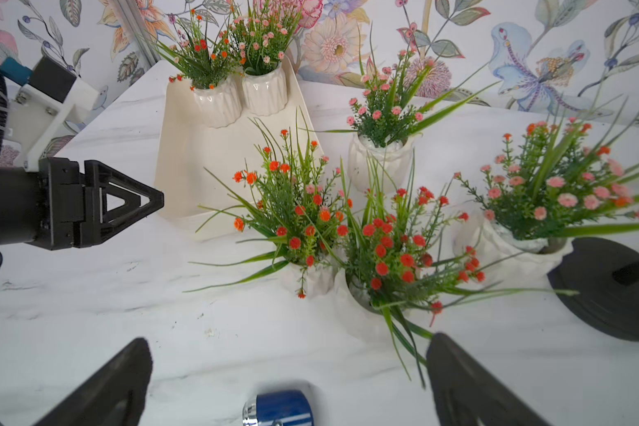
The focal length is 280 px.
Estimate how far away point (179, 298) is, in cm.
38.9
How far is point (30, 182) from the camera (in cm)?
21.0
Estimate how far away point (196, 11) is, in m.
0.64
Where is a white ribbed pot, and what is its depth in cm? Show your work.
Pixel: (265, 88)
Opposite edges: (244, 97), (286, 85)
Size in pixels = √((286 − 244)² + (97 − 85)²) = 44 px
Real size ≈ 8.5 cm
Distance from the camera = focal length × real size ÷ size in pixels = 280 × 8.5 ÷ 44 = 54.1 cm
